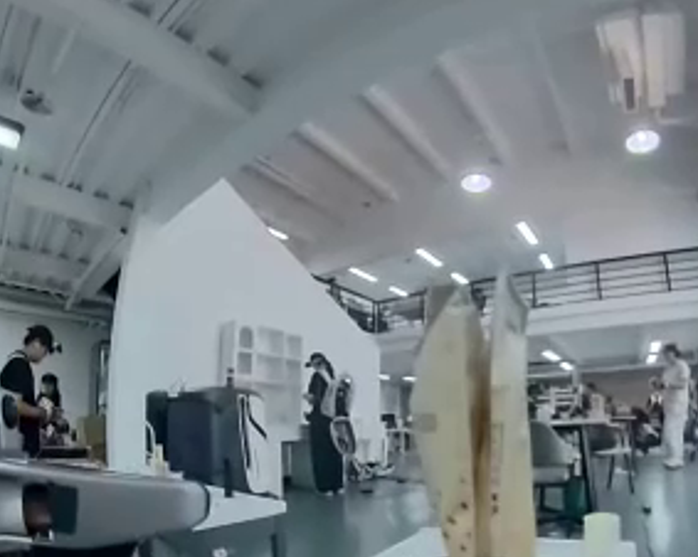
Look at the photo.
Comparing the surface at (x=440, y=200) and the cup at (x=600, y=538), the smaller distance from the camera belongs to the cup at (x=600, y=538).
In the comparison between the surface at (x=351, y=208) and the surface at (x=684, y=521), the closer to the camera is the surface at (x=684, y=521).
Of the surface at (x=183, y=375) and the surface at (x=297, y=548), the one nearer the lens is the surface at (x=297, y=548).
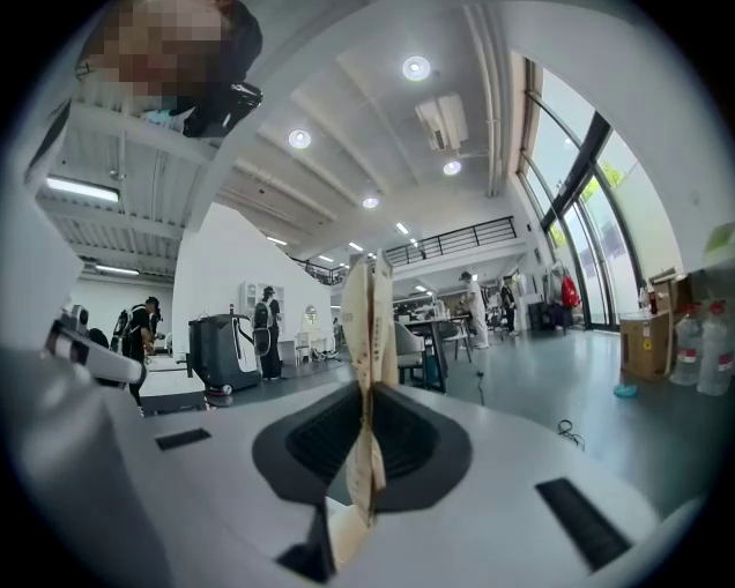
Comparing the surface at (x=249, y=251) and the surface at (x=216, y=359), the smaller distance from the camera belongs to the surface at (x=216, y=359).
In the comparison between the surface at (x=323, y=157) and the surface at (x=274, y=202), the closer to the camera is the surface at (x=323, y=157).
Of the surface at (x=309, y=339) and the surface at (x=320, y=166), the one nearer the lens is the surface at (x=309, y=339).
